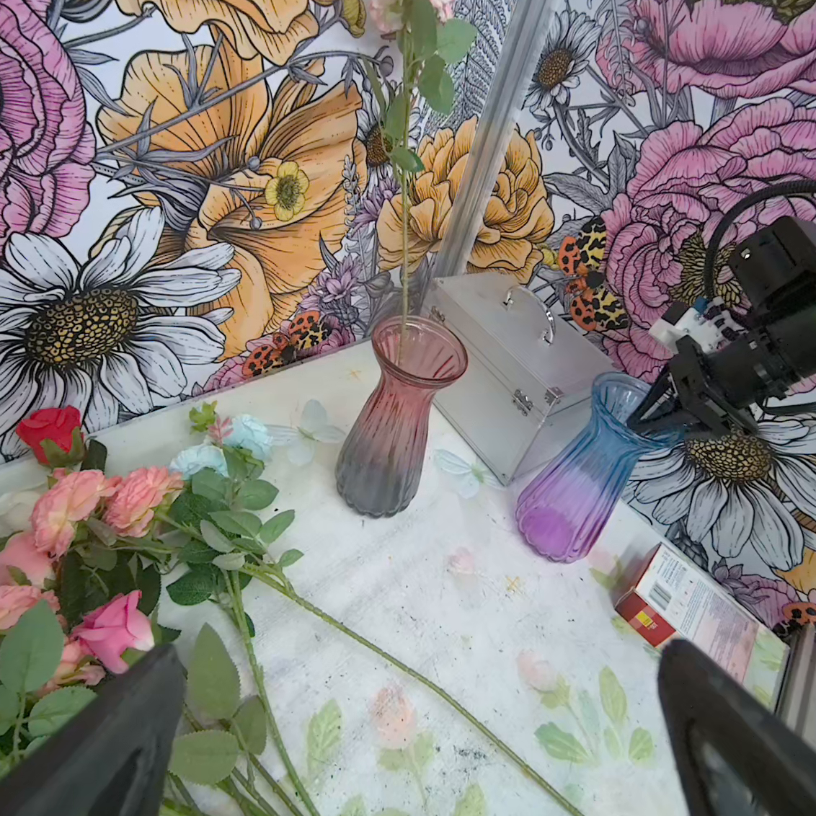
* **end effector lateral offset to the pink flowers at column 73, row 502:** Left by 29.5 centimetres.
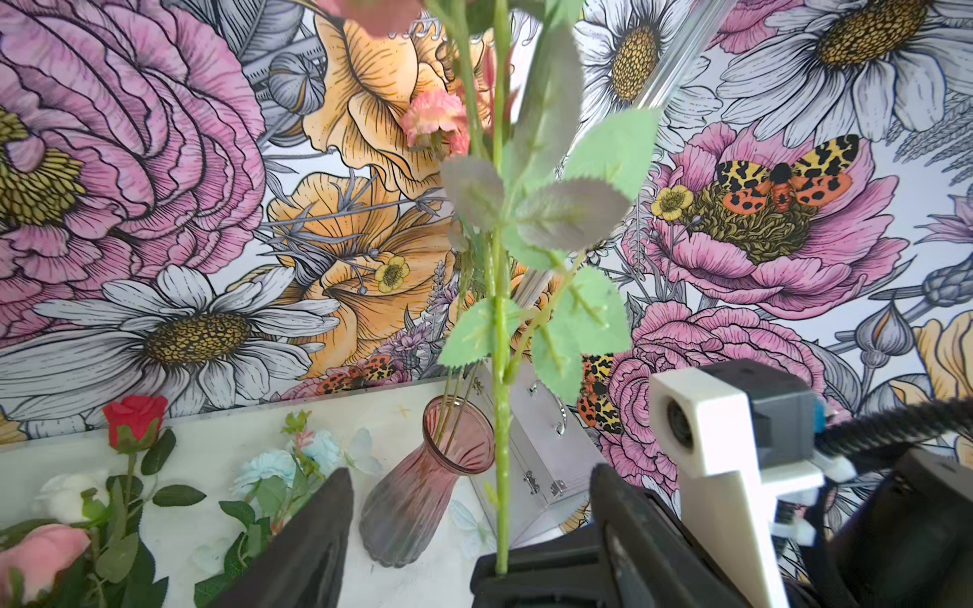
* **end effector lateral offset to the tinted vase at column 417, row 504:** Left by 7.2 centimetres.
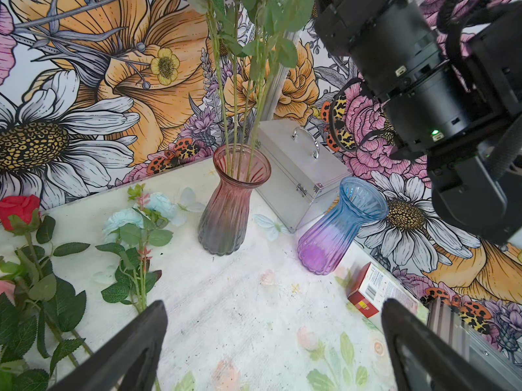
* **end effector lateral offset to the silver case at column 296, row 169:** Right by 4.5 centimetres.
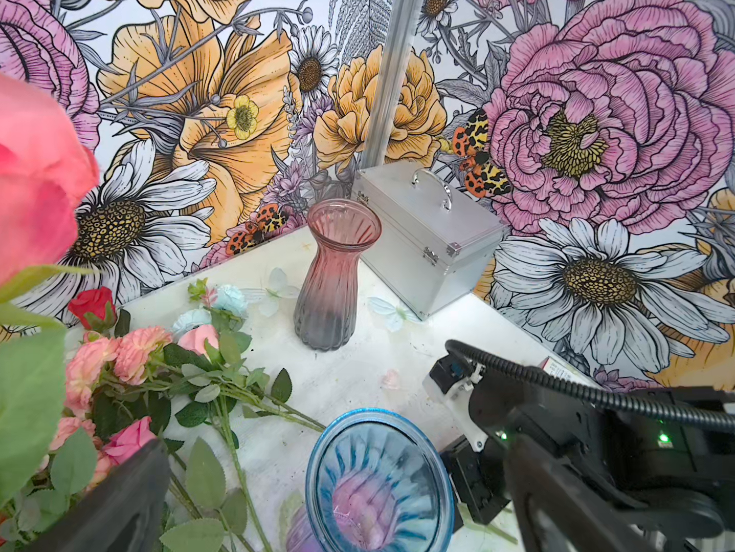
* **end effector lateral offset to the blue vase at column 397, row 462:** Right by 4.4 centimetres.
